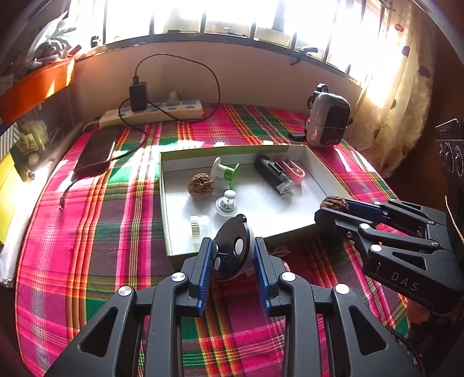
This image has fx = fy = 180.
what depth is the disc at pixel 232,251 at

The depth is 11.3 cm.

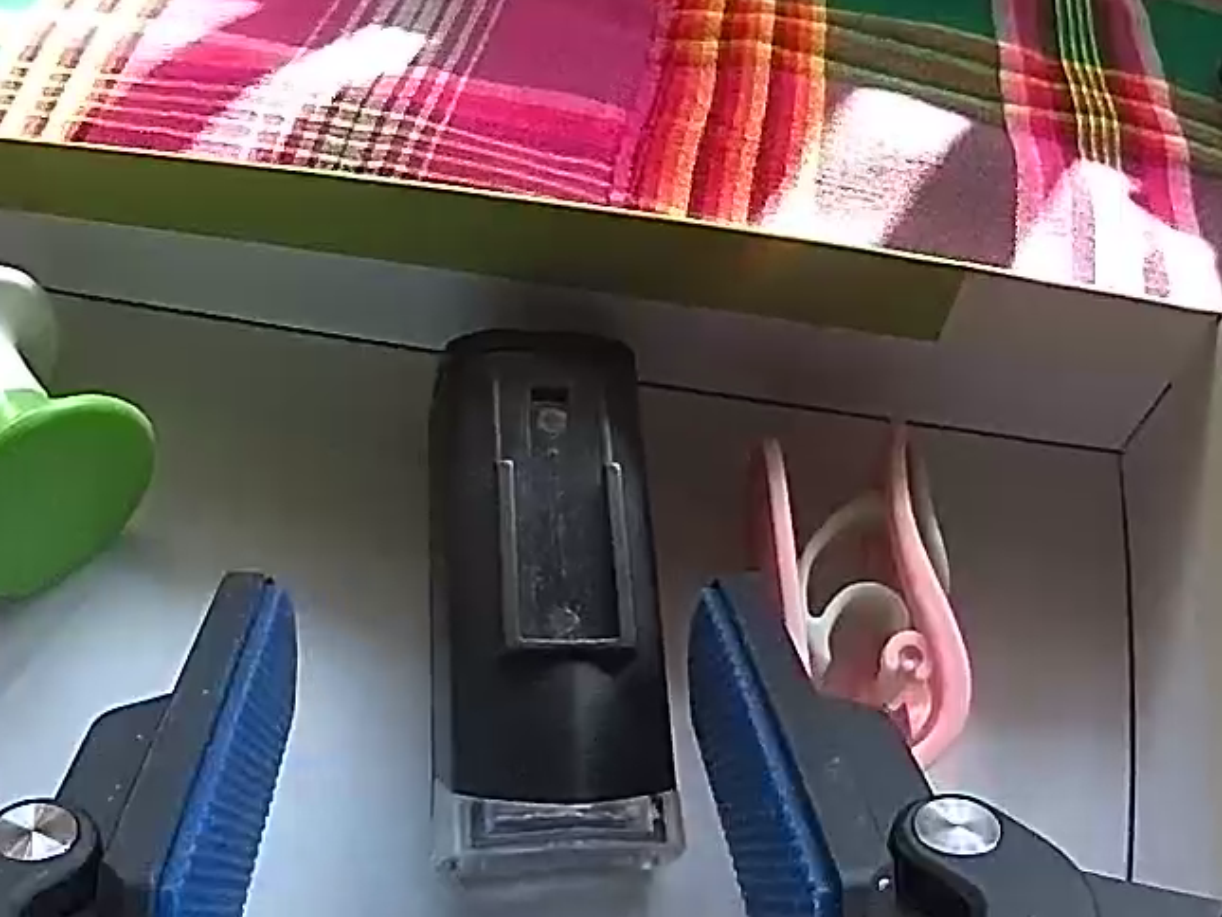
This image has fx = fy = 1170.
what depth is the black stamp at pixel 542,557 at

The depth is 12.7 cm.

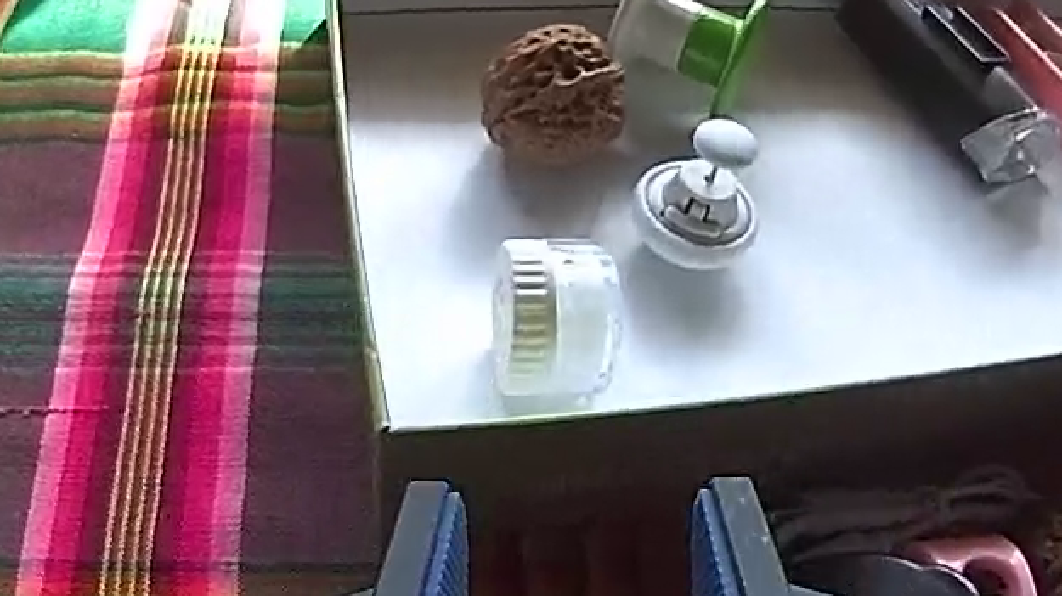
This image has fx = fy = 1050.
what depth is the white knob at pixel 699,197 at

The depth is 20.2 cm.

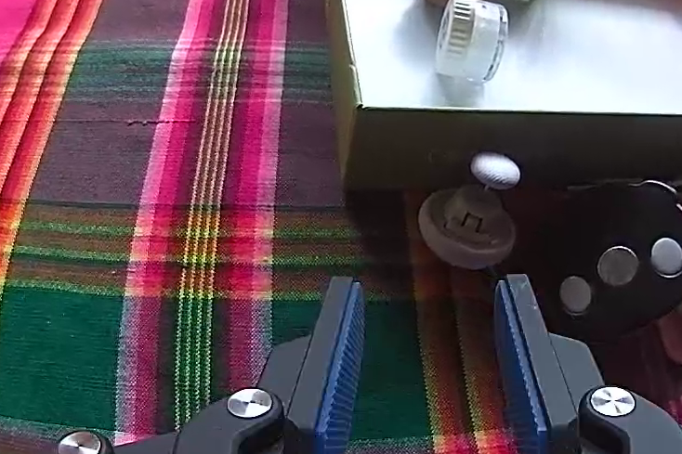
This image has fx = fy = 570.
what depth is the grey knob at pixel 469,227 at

The depth is 14.2 cm.

